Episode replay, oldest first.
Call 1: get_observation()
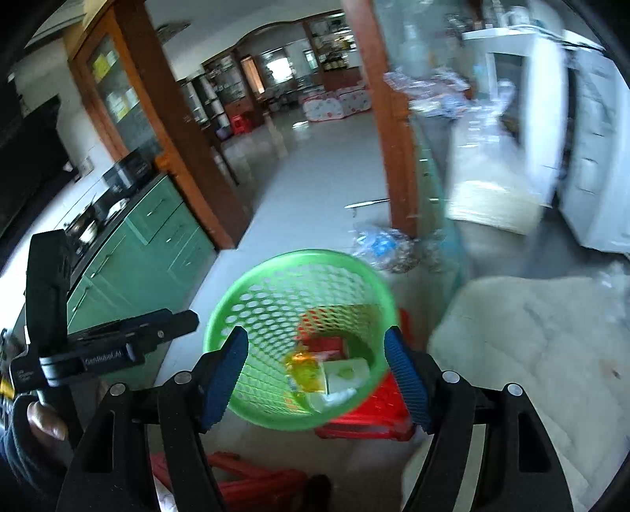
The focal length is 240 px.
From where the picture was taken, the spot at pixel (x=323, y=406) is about 421 mm away.
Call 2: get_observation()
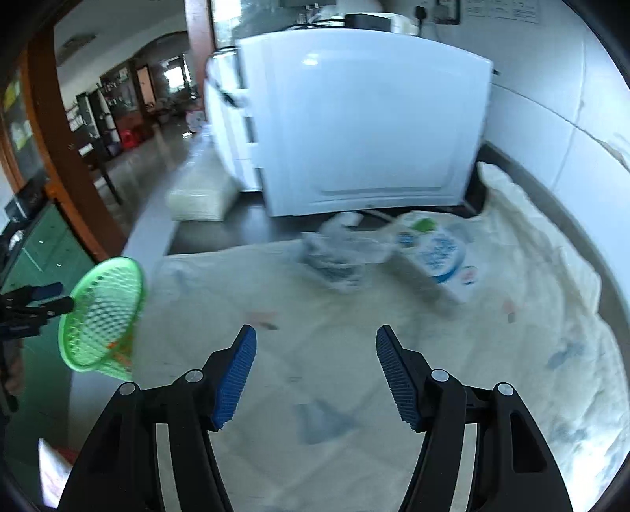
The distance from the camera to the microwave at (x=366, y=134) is 238 mm.
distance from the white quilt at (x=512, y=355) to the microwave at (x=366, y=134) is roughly 292 mm
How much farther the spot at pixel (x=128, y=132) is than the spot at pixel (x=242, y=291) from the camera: 2959 mm.
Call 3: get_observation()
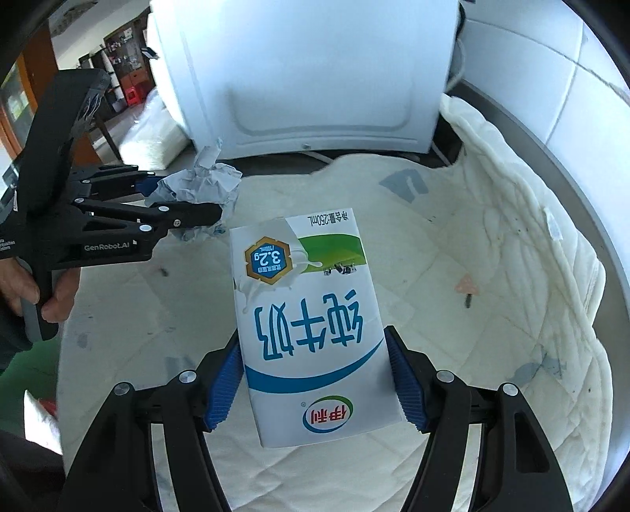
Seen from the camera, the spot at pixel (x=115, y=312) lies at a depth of 181 mm.
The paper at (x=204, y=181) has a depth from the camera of 148 mm.
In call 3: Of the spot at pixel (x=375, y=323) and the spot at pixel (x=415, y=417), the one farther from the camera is the spot at pixel (x=375, y=323).
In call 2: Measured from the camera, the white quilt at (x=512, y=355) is 182 mm away.
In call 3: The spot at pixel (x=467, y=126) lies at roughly 143 mm from the camera.
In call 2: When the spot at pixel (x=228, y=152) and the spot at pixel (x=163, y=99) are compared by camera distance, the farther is the spot at pixel (x=163, y=99).
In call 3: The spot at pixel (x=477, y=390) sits 66 mm from the camera.
